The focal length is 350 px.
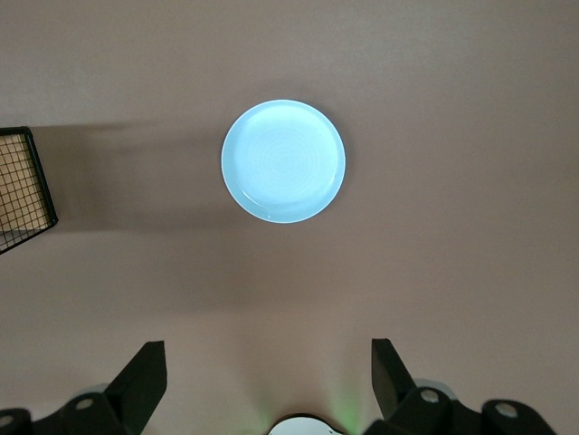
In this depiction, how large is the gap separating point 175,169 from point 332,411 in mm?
562

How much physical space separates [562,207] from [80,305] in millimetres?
838

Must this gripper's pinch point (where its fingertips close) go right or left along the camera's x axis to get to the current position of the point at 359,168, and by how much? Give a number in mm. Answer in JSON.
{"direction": "right", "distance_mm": 115}

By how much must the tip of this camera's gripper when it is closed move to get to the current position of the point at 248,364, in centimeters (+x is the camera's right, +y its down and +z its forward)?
(-7.3, 22.1, 50.8)

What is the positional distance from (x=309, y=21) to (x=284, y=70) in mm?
71

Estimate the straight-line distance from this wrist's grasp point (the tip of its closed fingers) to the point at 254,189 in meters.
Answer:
0.40

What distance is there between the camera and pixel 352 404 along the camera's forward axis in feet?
2.29

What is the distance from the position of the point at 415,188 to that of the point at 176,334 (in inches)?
19.57

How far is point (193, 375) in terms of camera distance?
0.68m

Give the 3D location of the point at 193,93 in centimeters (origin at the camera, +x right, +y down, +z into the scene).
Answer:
(-14.3, -18.2, 50.8)

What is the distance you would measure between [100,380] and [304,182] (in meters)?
0.57

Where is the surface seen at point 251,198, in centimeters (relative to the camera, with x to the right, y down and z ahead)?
(-6.3, -3.2, 55.5)

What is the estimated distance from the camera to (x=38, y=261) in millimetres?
607

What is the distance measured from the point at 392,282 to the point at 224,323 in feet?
1.01

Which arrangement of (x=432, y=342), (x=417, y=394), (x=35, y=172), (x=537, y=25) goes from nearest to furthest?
(x=417, y=394), (x=537, y=25), (x=35, y=172), (x=432, y=342)

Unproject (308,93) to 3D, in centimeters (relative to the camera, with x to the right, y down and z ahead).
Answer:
(2.5, -18.0, 50.3)

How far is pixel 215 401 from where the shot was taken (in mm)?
706

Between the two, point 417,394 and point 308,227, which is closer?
point 417,394

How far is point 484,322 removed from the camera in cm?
62.4

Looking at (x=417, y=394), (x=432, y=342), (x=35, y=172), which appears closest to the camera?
(x=417, y=394)

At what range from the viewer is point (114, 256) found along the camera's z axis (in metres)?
0.60

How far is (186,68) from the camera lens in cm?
49.6

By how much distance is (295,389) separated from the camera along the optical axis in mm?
689

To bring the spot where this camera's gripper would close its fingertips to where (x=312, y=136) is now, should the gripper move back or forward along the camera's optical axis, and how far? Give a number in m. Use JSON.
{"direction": "forward", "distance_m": 0.356}

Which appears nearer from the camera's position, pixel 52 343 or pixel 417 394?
pixel 417 394

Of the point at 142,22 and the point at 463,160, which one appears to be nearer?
the point at 142,22

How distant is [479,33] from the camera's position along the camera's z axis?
1.540 feet
